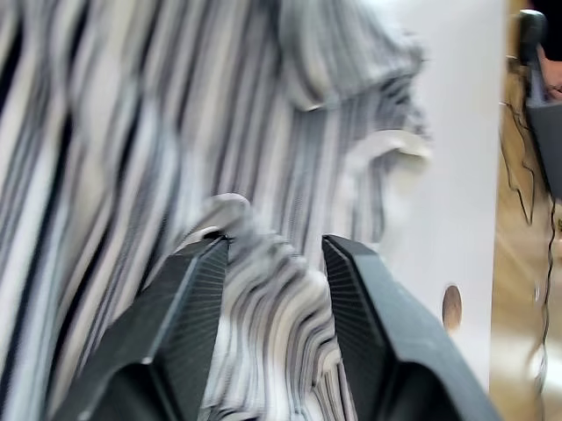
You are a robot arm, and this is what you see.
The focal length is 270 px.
### Give me the range from the camera to the spot at pixel (201, 98). I need it in centimetres. Round it.
The camera is separated from the spot at pixel (201, 98) by 11 centimetres.

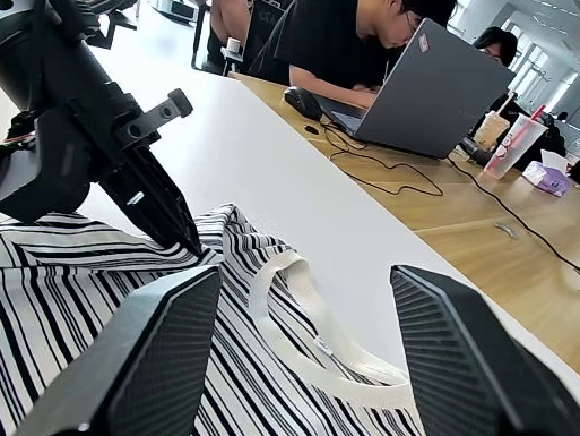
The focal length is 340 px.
### Give me the range from the camera to the spot at pixel (191, 160). I need it in centimetres. Round it.
The camera is separated from the spot at pixel (191, 160) by 42 centimetres.

